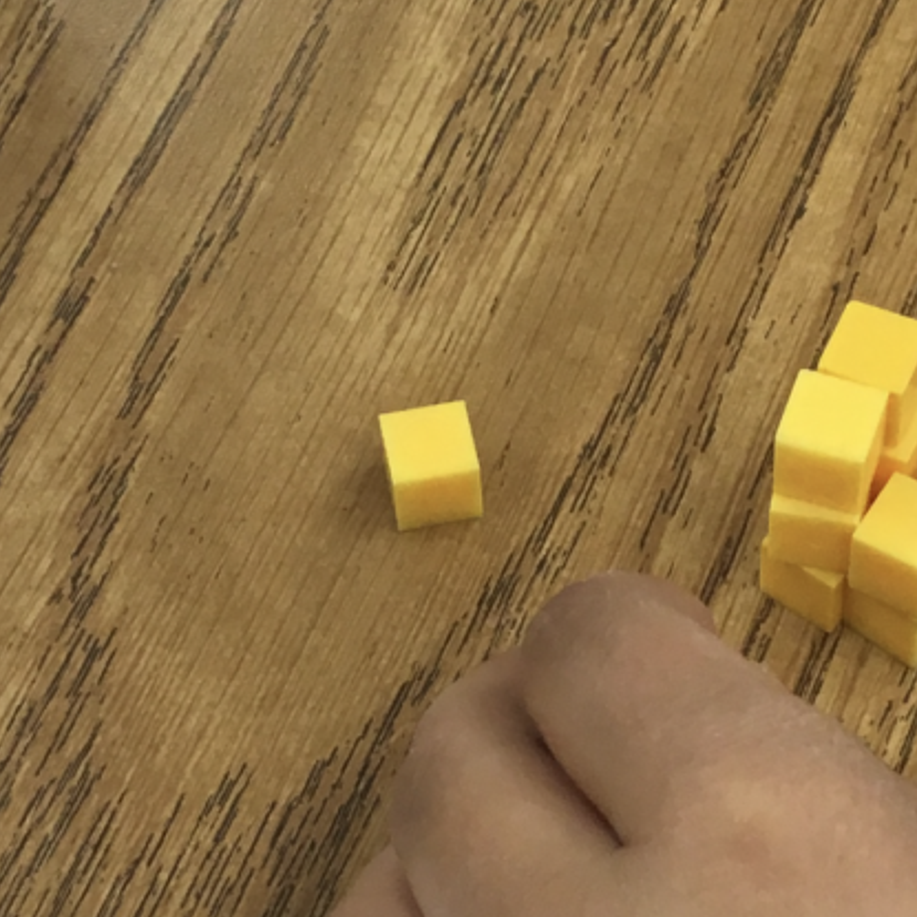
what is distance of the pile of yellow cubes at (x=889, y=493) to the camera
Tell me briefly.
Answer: The pile of yellow cubes at (x=889, y=493) lies at roughly 0.282m from the camera.
